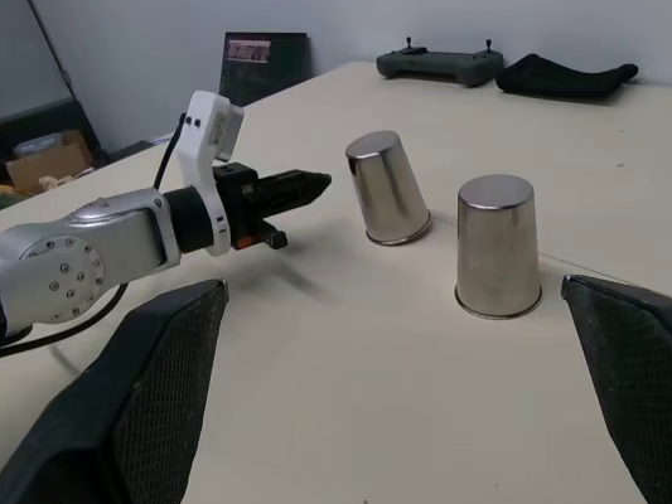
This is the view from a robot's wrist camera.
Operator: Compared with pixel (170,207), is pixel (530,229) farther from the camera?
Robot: No
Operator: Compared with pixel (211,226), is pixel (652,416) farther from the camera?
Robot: No
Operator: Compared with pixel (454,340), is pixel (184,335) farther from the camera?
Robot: No
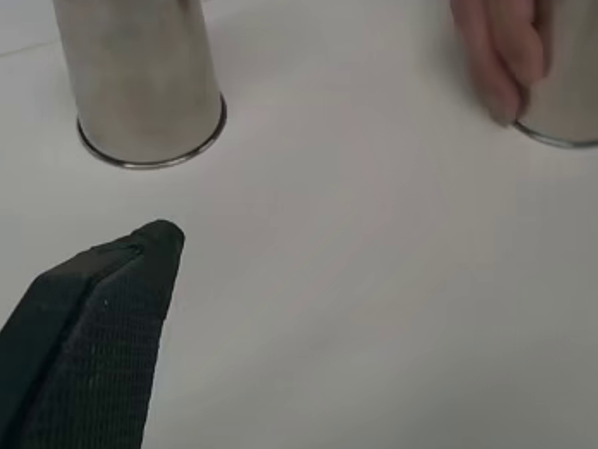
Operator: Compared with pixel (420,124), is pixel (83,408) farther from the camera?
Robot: No
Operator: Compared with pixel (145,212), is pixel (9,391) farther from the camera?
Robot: No
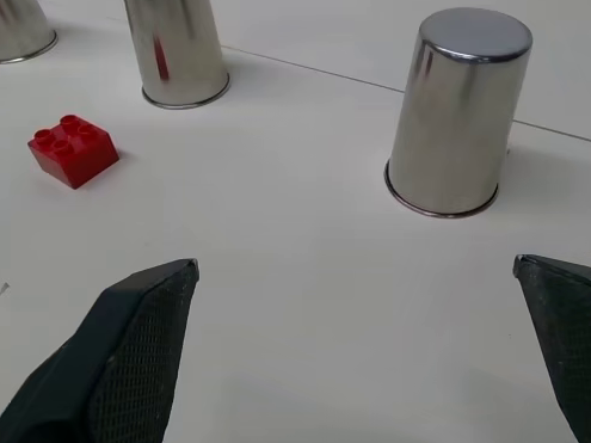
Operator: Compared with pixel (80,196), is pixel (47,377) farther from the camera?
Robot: No
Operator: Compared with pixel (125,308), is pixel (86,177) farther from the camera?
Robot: Yes
